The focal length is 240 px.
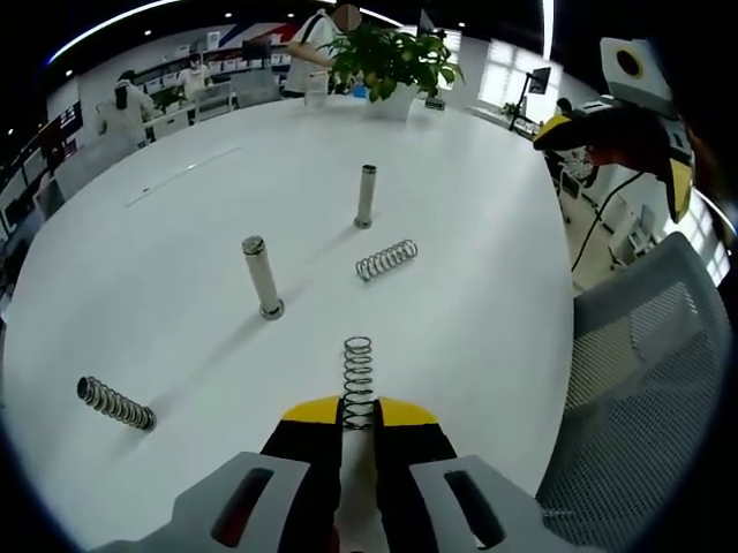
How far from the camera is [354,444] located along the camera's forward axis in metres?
0.106

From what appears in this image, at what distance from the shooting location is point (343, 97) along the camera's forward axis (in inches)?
38.36

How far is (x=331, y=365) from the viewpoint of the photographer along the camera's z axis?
0.440 feet

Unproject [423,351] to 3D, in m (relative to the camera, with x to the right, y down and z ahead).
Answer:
(0.038, 0.040, 0.145)

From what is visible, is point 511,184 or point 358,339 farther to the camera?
point 511,184

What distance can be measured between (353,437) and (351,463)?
0.015m

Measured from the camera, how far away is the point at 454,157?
41.3 centimetres

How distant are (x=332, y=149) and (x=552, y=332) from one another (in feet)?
1.308

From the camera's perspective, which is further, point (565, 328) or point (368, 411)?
point (565, 328)

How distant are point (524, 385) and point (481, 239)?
155 mm

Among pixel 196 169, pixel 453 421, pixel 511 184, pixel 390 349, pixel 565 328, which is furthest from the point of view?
pixel 511 184

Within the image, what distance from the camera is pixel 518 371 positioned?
0.455ft

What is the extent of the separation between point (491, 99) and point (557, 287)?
5.570m

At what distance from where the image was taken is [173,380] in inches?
4.33

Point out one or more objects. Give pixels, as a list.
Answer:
- grey mesh chair (645, 380)

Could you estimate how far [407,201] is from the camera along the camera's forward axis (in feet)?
0.859

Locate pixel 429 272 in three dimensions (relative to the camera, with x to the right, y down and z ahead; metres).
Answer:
(0.053, -0.012, 0.190)

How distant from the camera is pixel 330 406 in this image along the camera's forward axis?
9.5 cm
